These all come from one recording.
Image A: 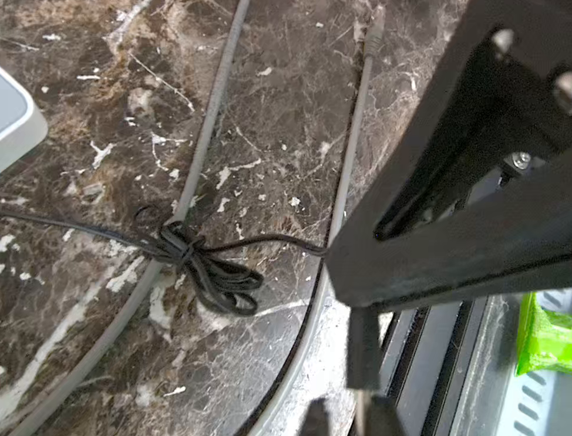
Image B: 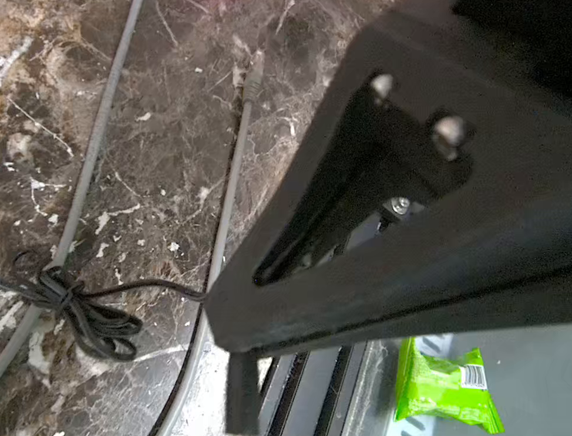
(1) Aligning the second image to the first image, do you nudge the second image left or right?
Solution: right
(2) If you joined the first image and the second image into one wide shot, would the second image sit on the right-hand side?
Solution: yes
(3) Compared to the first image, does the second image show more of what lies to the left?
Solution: no
